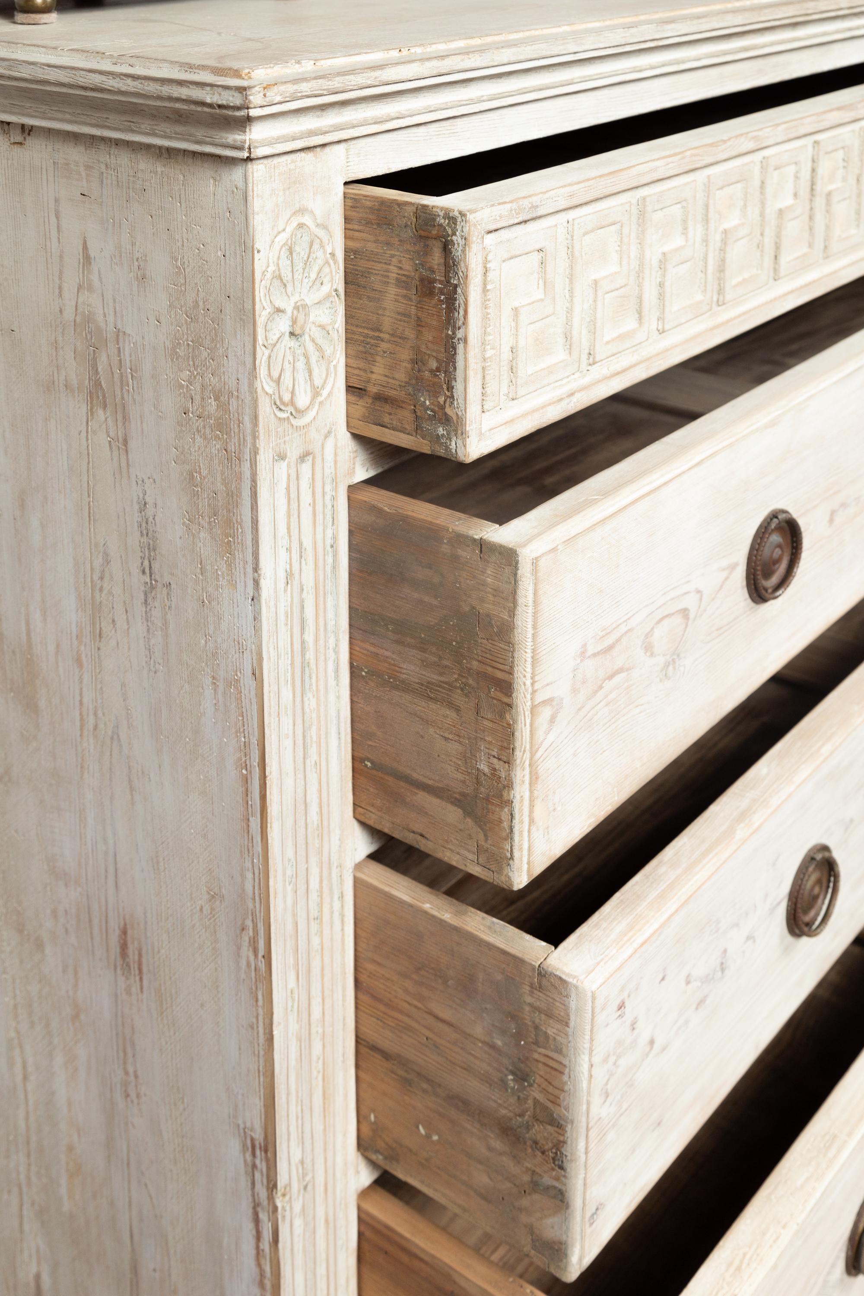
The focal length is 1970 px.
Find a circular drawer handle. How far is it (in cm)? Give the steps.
Position in the image: (773, 556)
Edges: (762, 601), (785, 509)
Size in pixels = √((785 − 762)² + (601 − 509)²) = 95 px
Actual size ≈ 4.8 cm
Distance from the camera = focal length × actual size ÷ size in pixels = 1970 × 4.8 ÷ 95 = 99.5 cm
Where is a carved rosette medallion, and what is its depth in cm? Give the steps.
Position in the image: (301, 318)
Edges: (296, 421), (303, 211)
Size in pixels = √((303 − 296)² + (421 − 211)²) = 210 px
Actual size ≈ 8.4 cm
Distance from the camera = focal length × actual size ÷ size in pixels = 1970 × 8.4 ÷ 210 = 78.8 cm
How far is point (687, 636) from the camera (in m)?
0.938
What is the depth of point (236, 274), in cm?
76.5
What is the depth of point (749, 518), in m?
0.962
